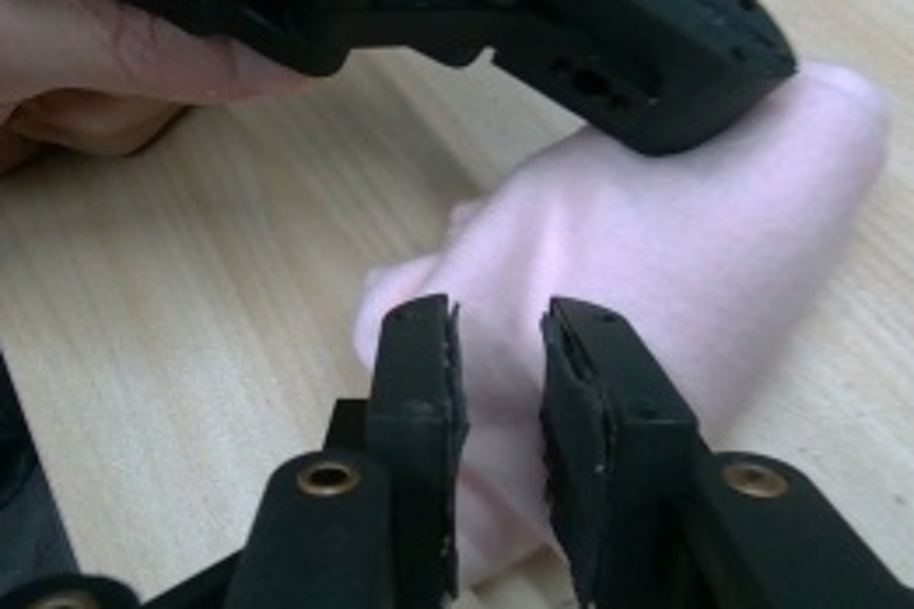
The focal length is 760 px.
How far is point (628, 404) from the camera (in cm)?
7.2
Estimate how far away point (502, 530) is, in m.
0.10
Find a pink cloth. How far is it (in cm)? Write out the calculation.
Pixel: (695, 236)
Edge pixels: (553, 149), (727, 425)
Apparent span = √((727 - 553)² + (425 - 149)²) = 326 px
True span ≈ 5.2 cm
Distance = focal length × true span / apparent span = 760 × 5.2 / 326 = 12.1 cm
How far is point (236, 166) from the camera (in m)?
0.16
